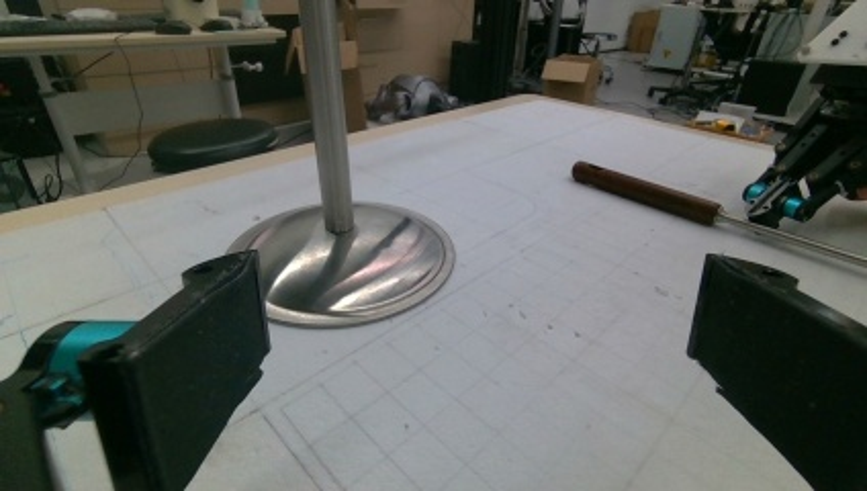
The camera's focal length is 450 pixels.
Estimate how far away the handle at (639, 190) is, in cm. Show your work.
True span ≈ 12.4 cm
Edge pixels: (572, 168), (716, 216)
Apparent span = √((716 − 572)² + (216 − 168)²) = 152 px
Distance = focal length × true span / apparent span = 450 × 12.4 / 152 = 36.7 cm
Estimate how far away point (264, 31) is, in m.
1.460
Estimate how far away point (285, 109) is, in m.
2.403
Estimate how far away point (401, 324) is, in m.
0.239
